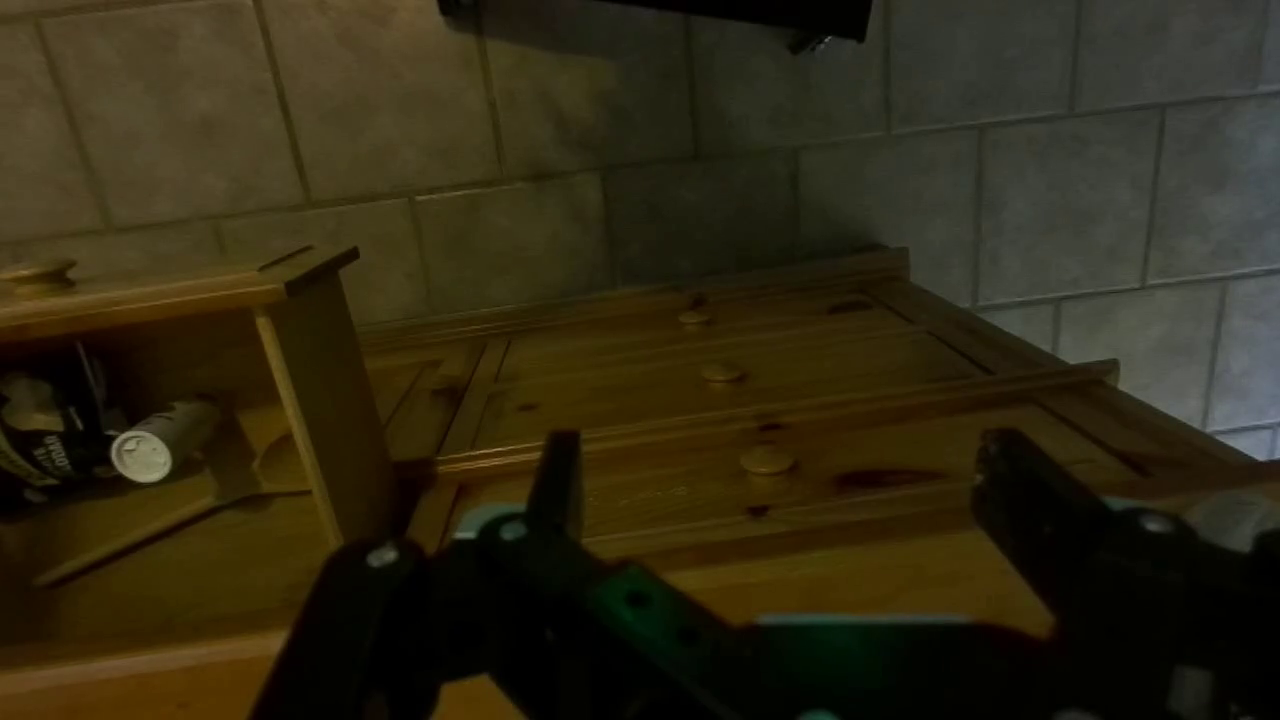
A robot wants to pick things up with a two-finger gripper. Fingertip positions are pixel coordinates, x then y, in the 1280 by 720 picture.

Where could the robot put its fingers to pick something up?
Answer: [[121, 412], [201, 466]]

